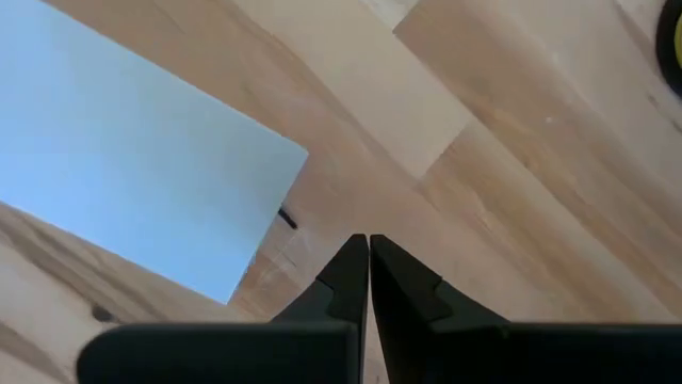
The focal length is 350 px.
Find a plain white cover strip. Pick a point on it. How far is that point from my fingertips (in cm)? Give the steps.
Where the fingertips would meet: pixel (373, 252), depth ≈ 10.9 cm
Plain white cover strip: pixel (139, 164), depth ≈ 13.9 cm
Forward = object depth − fingertip depth = 13.9 − 10.9 = 3.0 cm
Right of the fingertips ≈ -9.1 cm
Down from the fingertips ≈ -3.0 cm
Distance = √(forward² + right² + down²) = √(3.0² + (-9.1)² + (-3.0)²) = 10.0 cm
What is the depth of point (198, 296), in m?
0.14
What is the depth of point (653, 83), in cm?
16.4
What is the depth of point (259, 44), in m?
0.14
